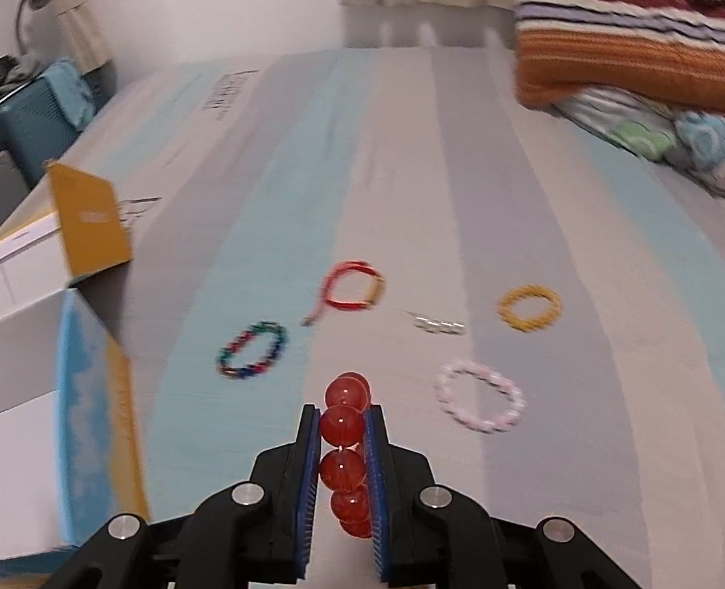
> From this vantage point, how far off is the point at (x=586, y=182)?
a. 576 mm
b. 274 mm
a
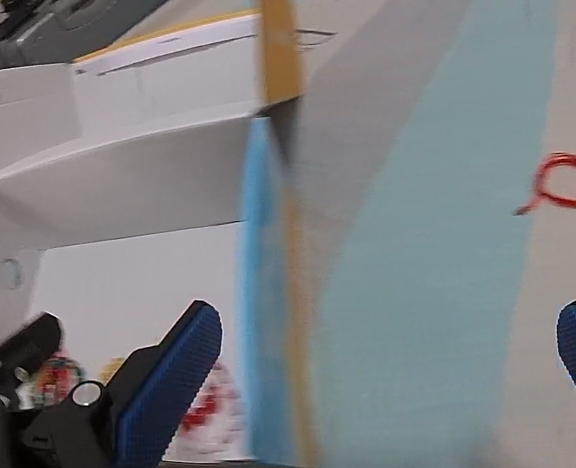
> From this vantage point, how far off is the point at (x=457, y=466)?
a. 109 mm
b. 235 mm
b
